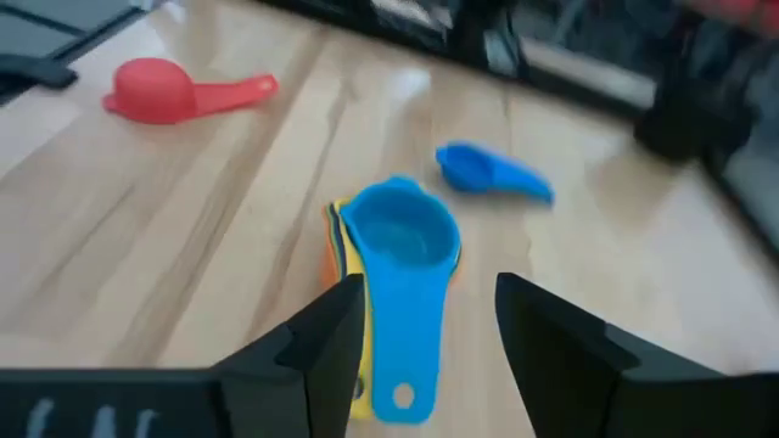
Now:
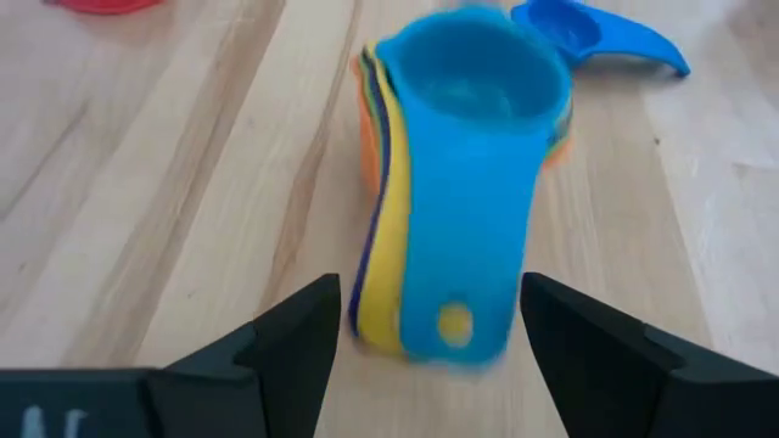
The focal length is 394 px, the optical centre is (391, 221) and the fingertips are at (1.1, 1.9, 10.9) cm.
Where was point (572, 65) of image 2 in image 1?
[475, 191]
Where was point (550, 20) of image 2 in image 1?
[463, 160]
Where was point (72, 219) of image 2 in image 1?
[119, 264]
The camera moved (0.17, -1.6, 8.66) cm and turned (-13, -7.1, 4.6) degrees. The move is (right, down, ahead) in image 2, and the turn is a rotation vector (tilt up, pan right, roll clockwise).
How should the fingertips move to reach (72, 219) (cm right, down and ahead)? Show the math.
In image 1: (119, 264)
Lens distortion: small
Without the rotation = (119, 264) rotated by (13, 7.1, -4.6) degrees = (187, 193)
Parallax in x = 187 - 72 = 115 px
Pixels from centre = 187 - 391 = -204 px
Depth = (focal length * move right - pixels from centre * move ahead) / parallax = (394 * 0.17 - (-204) * 8.66) / 115 = (66.98 - (-1766.64)) / 115 = 1833.62 / 115 = 15.9 cm
Right of the camera ~ -13.1 cm
Down from the camera ~ -0.1 cm
Offset = (right, down, depth) - fingertips = (-13.1, -0.1, 15.9) - (1.1, 1.9, 10.9) = (-14.2, -2.0, 5.0) cm
Is that point where the fingertips would close? no
